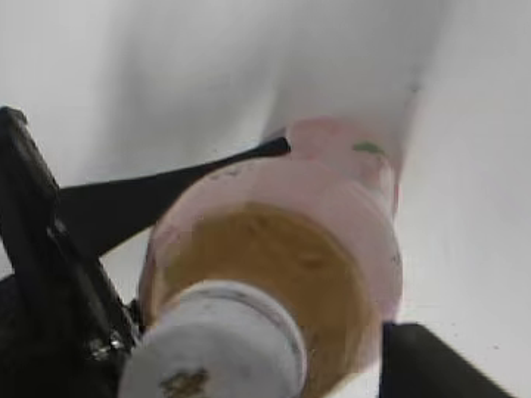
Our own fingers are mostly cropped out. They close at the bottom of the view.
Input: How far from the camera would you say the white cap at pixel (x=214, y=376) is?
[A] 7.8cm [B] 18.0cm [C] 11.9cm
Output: C
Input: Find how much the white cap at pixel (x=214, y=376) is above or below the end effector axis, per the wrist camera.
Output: 0.2cm up
